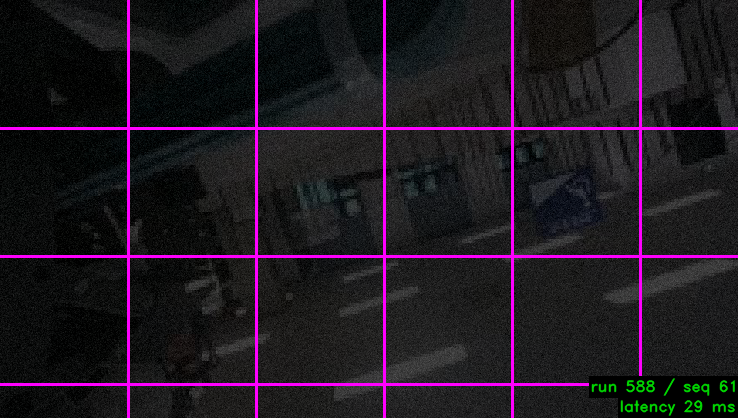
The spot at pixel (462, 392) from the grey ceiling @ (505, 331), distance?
My estimate is 0.92 m.
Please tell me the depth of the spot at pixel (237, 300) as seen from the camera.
Close to 6.84 m.
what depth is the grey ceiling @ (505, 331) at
It's roughly 3.55 m from the lens.
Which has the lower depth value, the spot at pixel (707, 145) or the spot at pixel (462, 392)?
The spot at pixel (462, 392) is nearer.
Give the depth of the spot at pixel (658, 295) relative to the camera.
It's roughly 3.25 m from the lens.
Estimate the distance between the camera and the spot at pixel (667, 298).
Its depth is about 3.16 m.
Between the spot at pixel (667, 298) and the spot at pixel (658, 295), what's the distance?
roughly 0.09 m
